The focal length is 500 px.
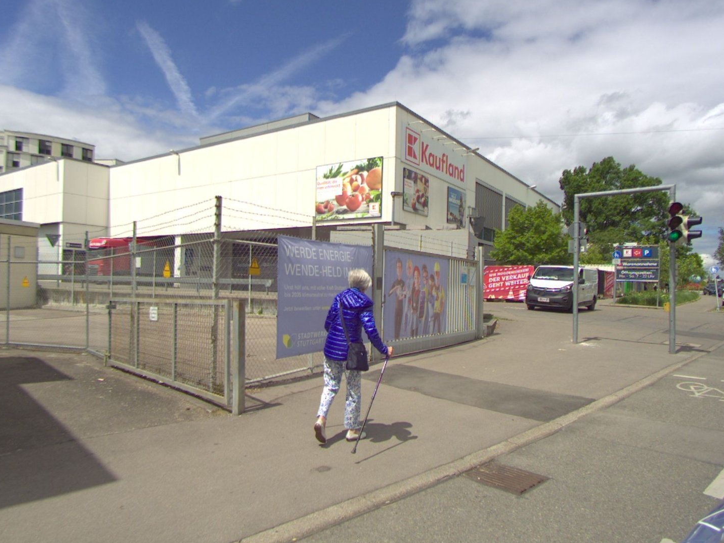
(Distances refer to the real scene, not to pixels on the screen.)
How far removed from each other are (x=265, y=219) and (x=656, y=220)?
2016 inches

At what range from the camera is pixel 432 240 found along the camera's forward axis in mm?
14782

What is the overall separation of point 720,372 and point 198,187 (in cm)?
3737

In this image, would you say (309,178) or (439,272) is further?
(309,178)

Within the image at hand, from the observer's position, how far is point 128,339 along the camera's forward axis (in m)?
7.64

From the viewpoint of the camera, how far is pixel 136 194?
146ft

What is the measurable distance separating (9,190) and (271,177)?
3389 cm

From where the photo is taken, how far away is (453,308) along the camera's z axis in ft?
39.4

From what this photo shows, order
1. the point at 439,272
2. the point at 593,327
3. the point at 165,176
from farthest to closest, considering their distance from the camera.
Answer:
1. the point at 165,176
2. the point at 593,327
3. the point at 439,272

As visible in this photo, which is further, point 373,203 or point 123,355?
point 373,203

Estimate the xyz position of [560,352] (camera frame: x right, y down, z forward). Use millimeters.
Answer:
(4113, 1631, 10922)

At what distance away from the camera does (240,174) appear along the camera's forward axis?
37319 millimetres

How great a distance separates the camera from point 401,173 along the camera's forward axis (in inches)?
1214

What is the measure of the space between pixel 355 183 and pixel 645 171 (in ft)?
179

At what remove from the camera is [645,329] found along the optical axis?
15.7 meters

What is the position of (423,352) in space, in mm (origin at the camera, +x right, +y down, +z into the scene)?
(1244, 1592, 10372)

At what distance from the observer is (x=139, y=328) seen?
7.30 meters

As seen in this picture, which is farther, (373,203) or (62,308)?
(373,203)

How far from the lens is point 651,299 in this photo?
30906 millimetres

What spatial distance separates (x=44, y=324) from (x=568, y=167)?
68.8 metres

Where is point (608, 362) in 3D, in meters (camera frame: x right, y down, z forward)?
(4.50, 1.63, 9.70)

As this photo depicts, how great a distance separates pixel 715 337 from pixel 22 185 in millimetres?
56134

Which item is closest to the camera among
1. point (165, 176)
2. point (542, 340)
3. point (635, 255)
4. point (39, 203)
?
point (542, 340)
